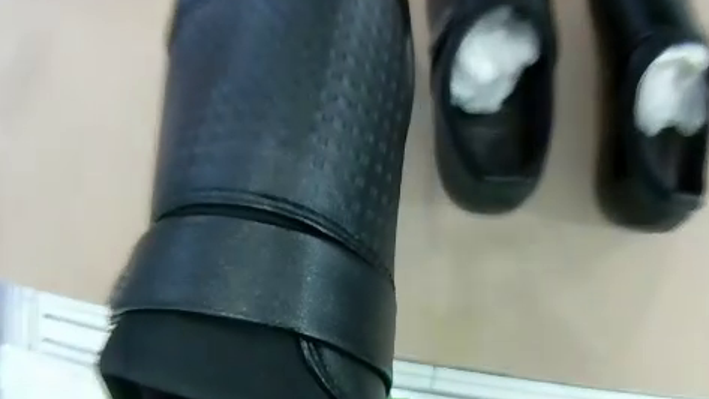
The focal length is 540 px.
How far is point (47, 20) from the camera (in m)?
0.41
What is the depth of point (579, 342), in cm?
39.9
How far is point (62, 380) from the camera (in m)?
0.57
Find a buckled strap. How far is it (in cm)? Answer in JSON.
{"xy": [224, 267], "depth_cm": 10.4}
